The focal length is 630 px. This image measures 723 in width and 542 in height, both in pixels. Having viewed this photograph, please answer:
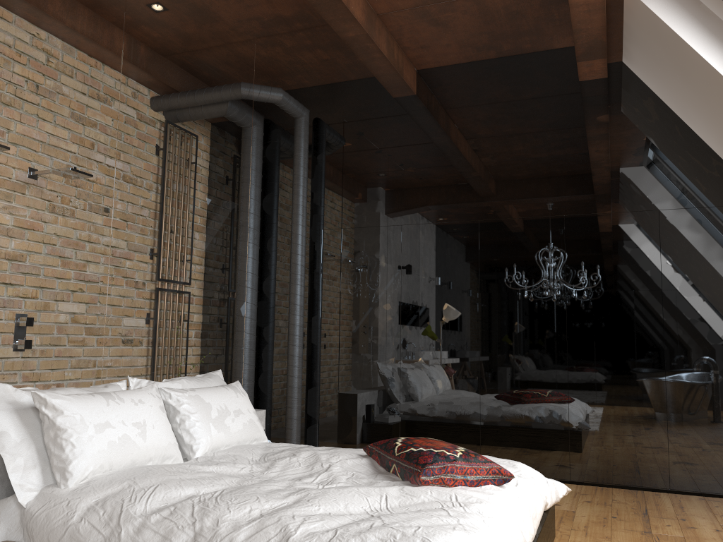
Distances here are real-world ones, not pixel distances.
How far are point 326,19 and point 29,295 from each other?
2549mm

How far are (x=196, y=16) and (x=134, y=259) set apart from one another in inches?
71.2

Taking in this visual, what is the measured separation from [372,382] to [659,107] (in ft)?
10.1

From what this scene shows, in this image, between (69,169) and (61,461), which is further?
(69,169)

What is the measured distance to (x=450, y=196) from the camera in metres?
5.20

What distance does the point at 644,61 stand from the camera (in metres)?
4.40

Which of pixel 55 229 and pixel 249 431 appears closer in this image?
pixel 55 229

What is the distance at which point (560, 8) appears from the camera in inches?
174

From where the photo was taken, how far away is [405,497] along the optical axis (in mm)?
2434

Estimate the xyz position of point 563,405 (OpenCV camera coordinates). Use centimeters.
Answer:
(151, 101, 468)

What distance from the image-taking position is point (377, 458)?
3.10 m

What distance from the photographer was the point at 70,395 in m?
2.63

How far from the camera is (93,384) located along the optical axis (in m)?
3.37

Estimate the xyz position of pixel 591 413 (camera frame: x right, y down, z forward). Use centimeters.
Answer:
(169, 105, 461)

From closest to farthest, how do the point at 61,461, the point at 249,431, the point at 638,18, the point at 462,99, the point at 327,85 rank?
1. the point at 61,461
2. the point at 249,431
3. the point at 638,18
4. the point at 462,99
5. the point at 327,85

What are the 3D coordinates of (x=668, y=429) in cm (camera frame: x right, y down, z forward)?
(216, 112, 441)

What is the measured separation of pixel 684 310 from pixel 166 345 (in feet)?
11.7

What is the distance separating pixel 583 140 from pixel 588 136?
0.16 ft

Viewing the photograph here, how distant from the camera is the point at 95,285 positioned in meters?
3.40

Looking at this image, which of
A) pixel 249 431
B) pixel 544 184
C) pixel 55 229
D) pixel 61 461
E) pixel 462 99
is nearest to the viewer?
pixel 61 461

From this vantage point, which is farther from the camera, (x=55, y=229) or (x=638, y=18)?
(x=638, y=18)

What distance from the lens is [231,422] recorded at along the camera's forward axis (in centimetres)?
346

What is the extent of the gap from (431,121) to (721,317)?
2679 millimetres
